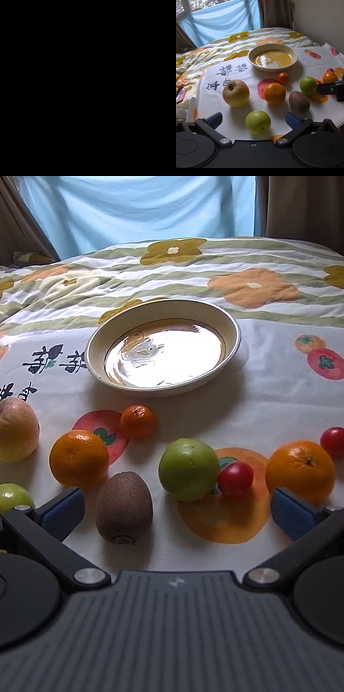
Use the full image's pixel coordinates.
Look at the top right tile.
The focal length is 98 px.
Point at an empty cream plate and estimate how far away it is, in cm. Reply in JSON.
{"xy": [294, 57], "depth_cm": 34.9}
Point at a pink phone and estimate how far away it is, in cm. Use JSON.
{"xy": [181, 97], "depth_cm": 60.4}
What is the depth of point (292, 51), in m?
0.370
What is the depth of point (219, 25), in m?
1.268
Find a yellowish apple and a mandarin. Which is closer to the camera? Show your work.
Yellowish apple: at (236, 93), depth ~ 23.2 cm
Mandarin: at (283, 78), depth ~ 28.5 cm
Comparison: 23.2 < 28.5
Closer to the camera: yellowish apple
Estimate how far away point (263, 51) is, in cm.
43.0
